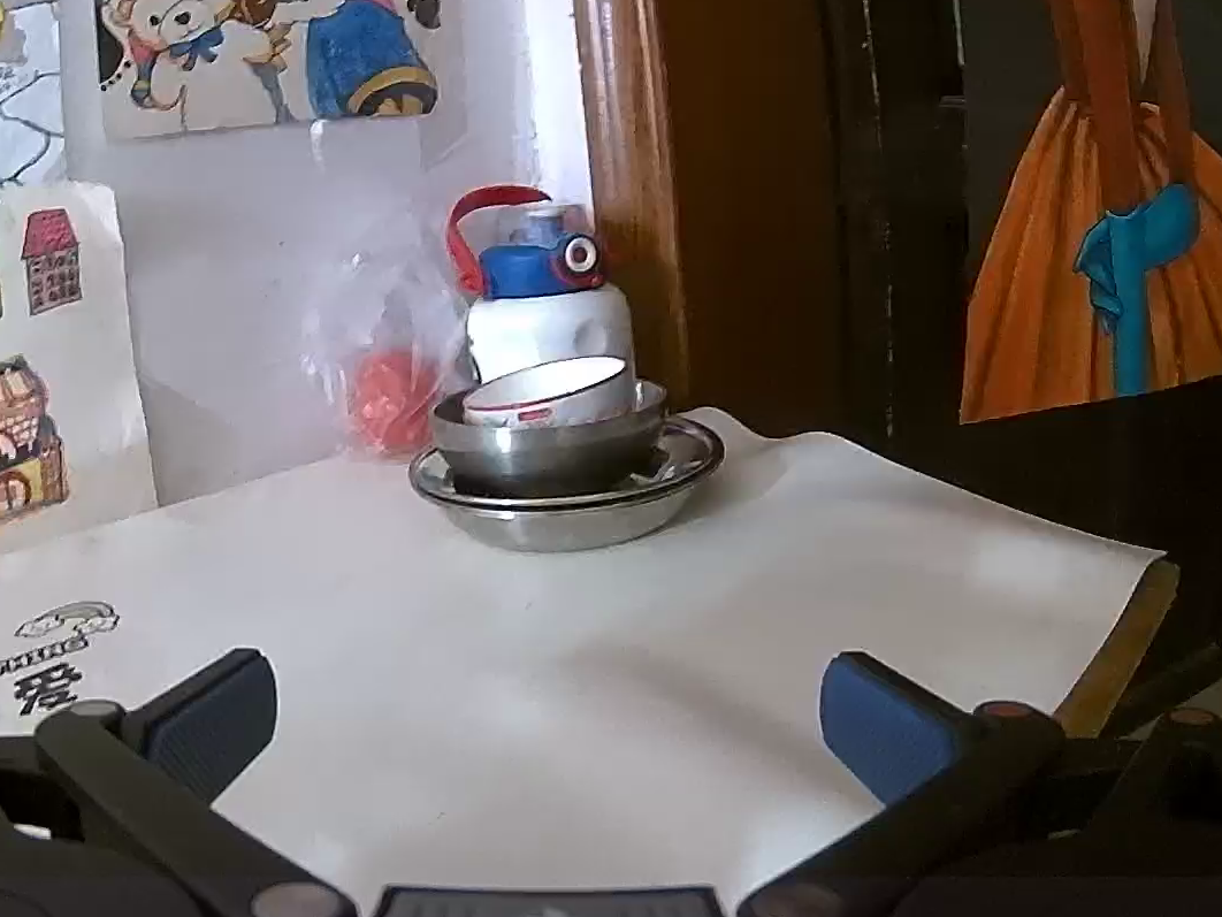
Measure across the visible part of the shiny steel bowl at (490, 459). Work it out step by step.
True span: about 11.1 cm
Edge pixels: (438, 451), (659, 435)
Apparent span = sqrt((659 - 438)^2 + (451 - 435)^2) = 222 px
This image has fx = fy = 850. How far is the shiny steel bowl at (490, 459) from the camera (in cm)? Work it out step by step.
Depth = focal length * true span / apparent span = 850 * 11.1 / 222 = 42.5 cm
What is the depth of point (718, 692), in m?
0.280
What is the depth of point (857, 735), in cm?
11.5
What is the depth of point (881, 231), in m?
0.705
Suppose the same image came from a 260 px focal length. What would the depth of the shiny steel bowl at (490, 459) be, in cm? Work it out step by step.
Depth = focal length * true span / apparent span = 260 * 11.1 / 222 = 13.0 cm
